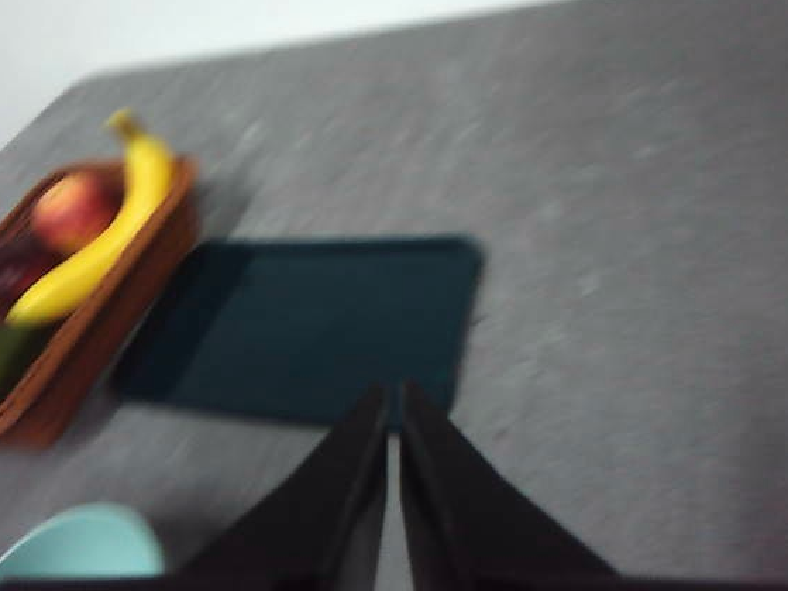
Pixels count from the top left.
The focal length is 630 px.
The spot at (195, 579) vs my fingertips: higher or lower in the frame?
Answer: Lower.
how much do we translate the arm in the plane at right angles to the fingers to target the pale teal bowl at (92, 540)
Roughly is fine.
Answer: 16 centimetres left; 20 centimetres down.
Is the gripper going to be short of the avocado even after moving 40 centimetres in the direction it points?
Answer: No.
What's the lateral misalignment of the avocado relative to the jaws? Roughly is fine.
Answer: 28 centimetres left.
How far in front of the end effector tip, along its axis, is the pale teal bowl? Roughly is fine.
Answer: ~17 centimetres.
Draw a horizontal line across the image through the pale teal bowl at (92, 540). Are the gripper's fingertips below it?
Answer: No.
